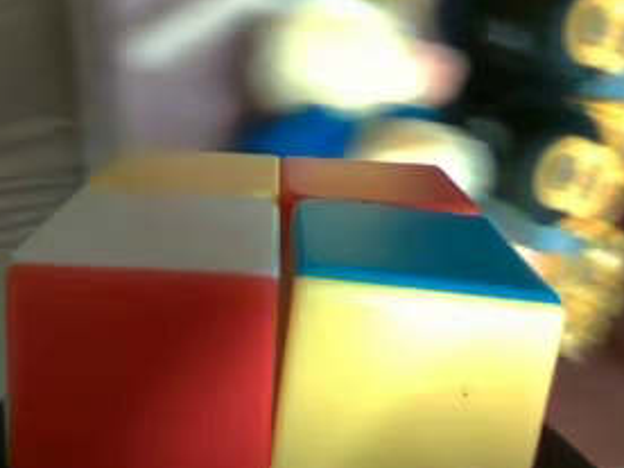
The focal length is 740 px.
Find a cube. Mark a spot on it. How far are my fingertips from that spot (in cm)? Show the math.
Where the fingertips would meet: at (267, 411), depth ≈ 9.5 cm
Cube: at (423, 322), depth ≈ 6.7 cm
Ahead = object depth − fingertip depth = 6.7 − 9.5 = -2.8 cm
Right of the fingertips ≈ 1.5 cm
Down from the fingertips ≈ -1.8 cm
Total distance = √(ahead² + right² + down²) = √((-2.8)² + 1.5² + (-1.8)²) = 3.7 cm
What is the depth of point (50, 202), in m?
0.253
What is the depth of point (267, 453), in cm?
7.0
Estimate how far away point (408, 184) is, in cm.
10.0
